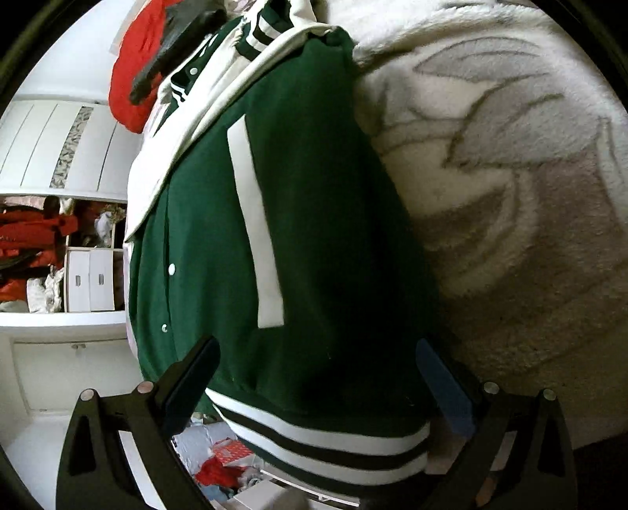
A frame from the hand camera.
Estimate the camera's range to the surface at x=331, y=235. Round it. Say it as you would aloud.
twelve centimetres
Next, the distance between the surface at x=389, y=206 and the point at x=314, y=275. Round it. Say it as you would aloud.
five centimetres
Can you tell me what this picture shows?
A gripper's two dark fingers reach over a green and white jacket lying on a patterned blanket, with a wardrobe of clothes seen sideways in the background.
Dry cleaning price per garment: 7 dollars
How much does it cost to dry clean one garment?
Dry cleaning one garment costs 7 dollars.
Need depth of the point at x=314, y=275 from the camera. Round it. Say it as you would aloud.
twelve centimetres
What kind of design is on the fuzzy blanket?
Leaf or floral shapes
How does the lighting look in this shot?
Dim, with brighter areas on the left
